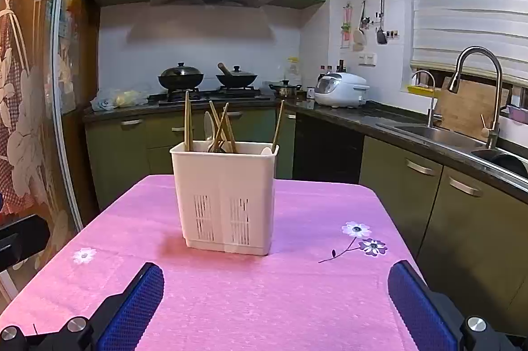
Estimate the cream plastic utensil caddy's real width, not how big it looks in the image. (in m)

0.138 m

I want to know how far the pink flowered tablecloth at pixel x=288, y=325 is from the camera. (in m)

0.291 m

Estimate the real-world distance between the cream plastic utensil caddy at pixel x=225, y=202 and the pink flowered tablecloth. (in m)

0.182 m

